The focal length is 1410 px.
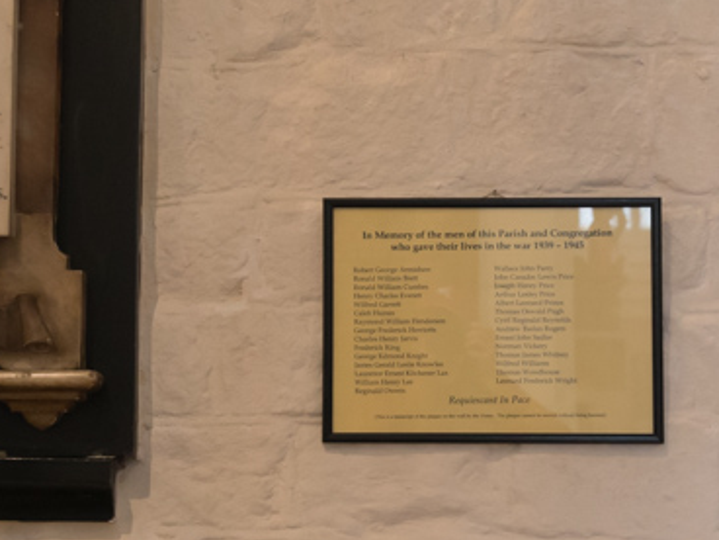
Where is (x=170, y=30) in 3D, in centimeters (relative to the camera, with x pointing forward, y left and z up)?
(215, 29, 37)

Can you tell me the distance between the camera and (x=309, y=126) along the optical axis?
214 cm

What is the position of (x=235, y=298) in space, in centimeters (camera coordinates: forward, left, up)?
(214, 19, -4)

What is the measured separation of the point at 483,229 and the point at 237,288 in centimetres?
38

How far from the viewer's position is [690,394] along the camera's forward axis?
214 centimetres

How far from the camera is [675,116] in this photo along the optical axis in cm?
215

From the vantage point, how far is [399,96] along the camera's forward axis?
214 cm

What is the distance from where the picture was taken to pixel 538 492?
213 centimetres

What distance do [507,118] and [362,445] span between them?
21.1 inches

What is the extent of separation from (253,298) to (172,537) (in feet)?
1.22

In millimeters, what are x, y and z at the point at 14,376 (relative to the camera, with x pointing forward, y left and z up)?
(2033, 499, -153)

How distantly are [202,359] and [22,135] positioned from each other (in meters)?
0.43

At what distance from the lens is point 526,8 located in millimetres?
2151

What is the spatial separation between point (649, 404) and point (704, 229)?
0.90 feet

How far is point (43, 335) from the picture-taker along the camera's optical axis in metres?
2.07

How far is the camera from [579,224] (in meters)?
2.13

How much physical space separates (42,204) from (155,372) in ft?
1.00

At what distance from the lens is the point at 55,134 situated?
6.88ft
